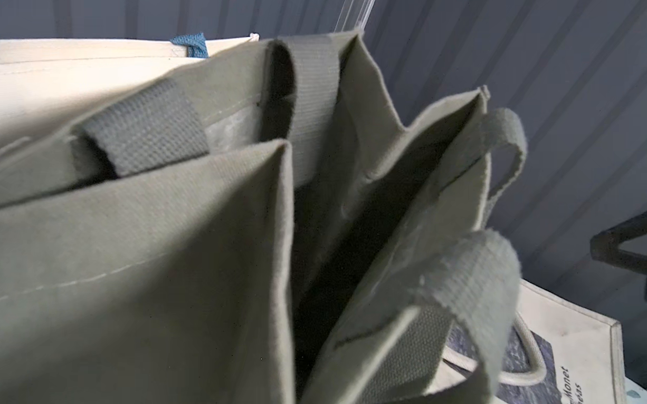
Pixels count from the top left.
distance camera to point (595, 385): 504 millimetres.
point (79, 250)-point (369, 11) closer to camera: Point (79, 250).
point (371, 10) camera range: 623 millimetres.
deeper of point (558, 342) and point (196, 149): Point (558, 342).
camera depth of point (574, 238): 613 millimetres.
range point (371, 10) to point (79, 250): 634 millimetres.
